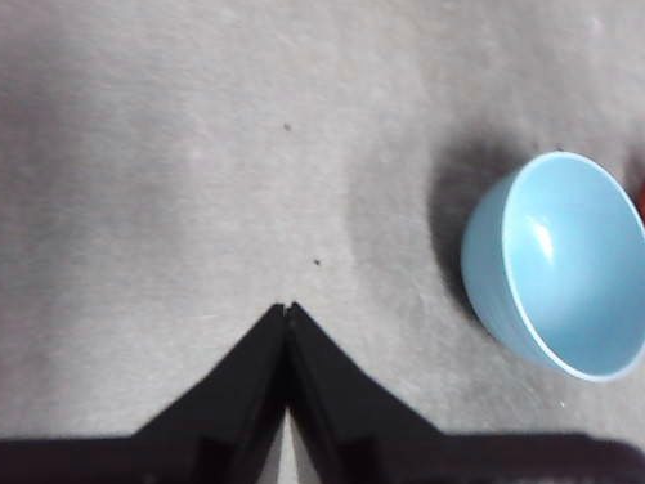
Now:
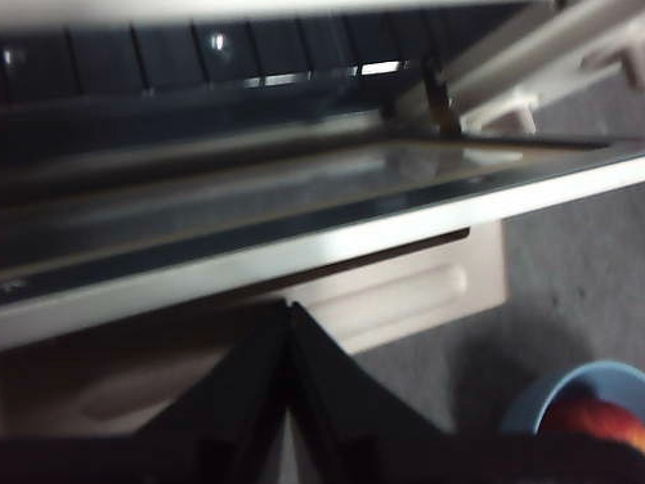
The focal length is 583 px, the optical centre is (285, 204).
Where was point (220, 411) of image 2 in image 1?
on the gripper
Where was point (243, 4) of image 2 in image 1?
out of view
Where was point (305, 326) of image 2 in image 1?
on the gripper
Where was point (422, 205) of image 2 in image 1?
out of view
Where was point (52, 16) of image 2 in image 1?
out of view
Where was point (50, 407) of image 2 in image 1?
out of view
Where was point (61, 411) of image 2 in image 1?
out of view
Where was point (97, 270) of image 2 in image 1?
on the gripper
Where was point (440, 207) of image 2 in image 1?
out of view
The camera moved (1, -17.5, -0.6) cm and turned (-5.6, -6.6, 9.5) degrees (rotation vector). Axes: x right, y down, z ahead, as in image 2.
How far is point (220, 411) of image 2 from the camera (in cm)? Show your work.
Same point in image 1: it moves with the camera, so can't triangulate
Depth by eye: about 8.5 cm
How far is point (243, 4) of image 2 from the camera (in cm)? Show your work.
Same point in image 1: out of view, so can't triangulate
Depth by eye: about 9.9 cm
